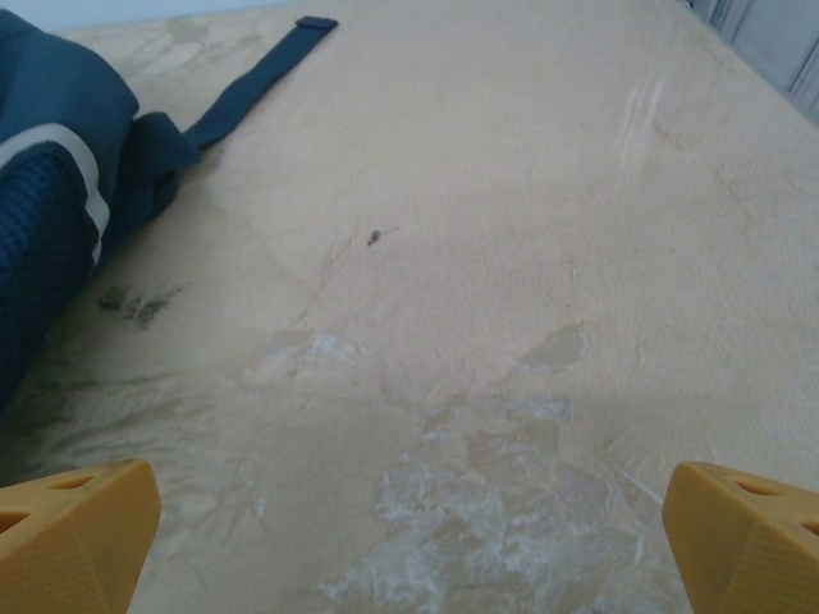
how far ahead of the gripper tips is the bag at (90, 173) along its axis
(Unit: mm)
89 millimetres
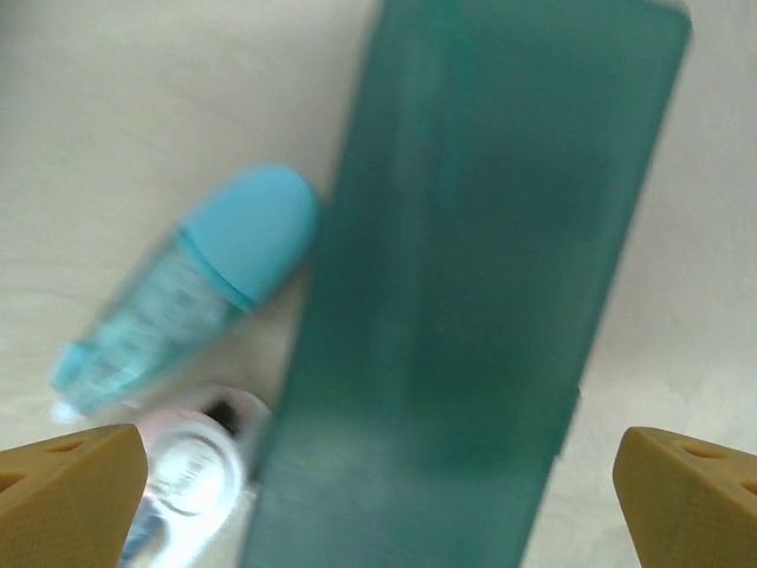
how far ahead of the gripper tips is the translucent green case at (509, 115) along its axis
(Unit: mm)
42 millimetres
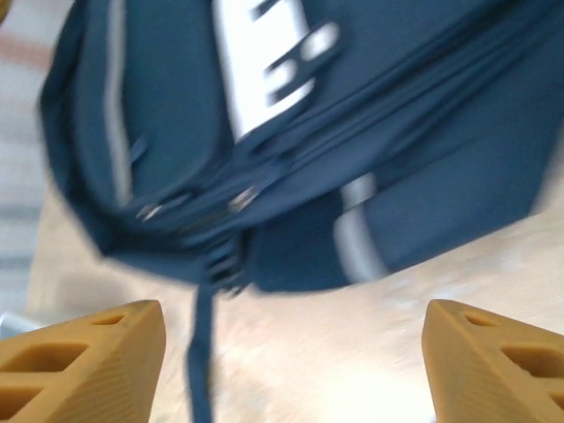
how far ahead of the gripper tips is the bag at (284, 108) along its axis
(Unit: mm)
144 millimetres
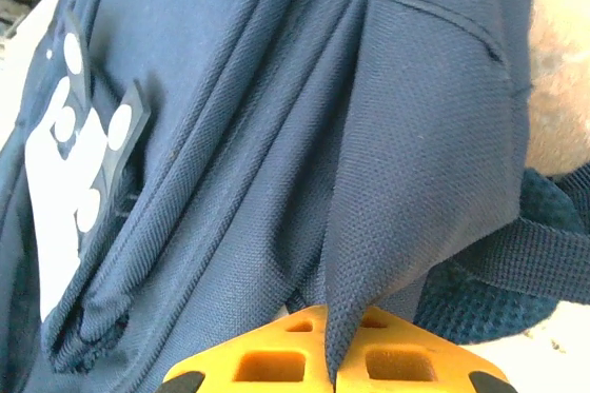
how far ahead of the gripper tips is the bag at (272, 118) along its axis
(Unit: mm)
32 millimetres
